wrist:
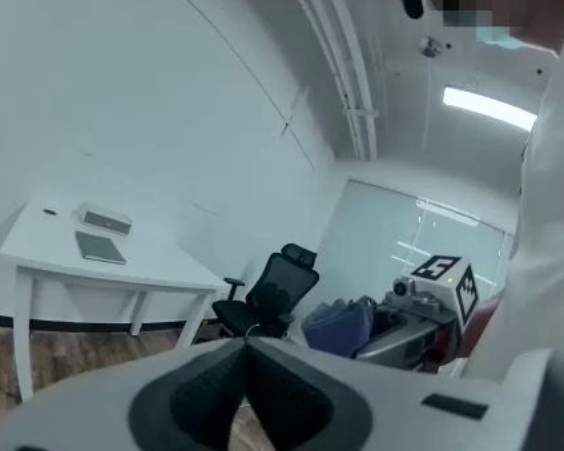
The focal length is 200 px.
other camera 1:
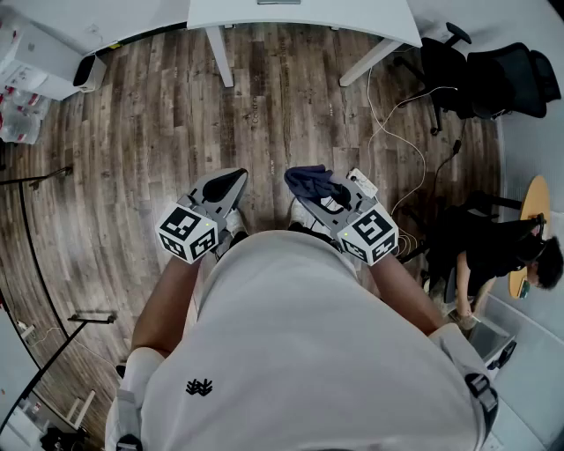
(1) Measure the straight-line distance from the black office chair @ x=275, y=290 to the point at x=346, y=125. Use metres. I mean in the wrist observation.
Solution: Straight line: 3.09 m.
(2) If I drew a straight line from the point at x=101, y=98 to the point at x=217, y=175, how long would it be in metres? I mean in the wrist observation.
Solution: ~0.95 m
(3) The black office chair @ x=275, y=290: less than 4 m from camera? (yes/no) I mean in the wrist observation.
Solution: yes
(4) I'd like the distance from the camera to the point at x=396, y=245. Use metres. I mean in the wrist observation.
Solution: 2.75 m or so.
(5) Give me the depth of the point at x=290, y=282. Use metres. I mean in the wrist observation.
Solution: I'd estimate 1.89 m.
